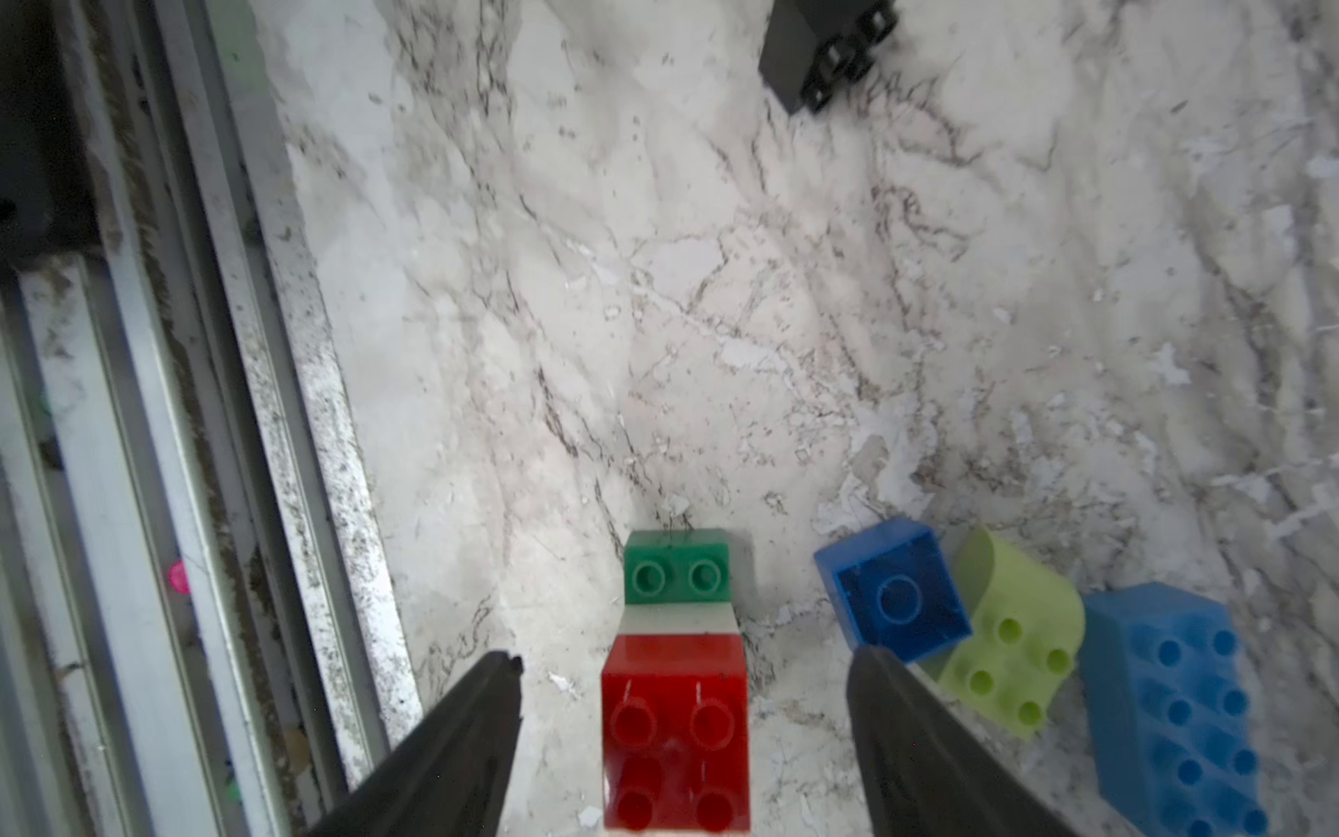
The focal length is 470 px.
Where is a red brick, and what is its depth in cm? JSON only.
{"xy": [674, 730], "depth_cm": 9.8}
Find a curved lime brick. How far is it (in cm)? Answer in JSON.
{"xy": [1016, 636], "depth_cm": 13.6}
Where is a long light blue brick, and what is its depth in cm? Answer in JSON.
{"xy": [1173, 709], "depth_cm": 13.8}
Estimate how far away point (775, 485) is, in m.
0.159
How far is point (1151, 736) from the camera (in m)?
0.139
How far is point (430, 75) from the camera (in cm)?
16.2
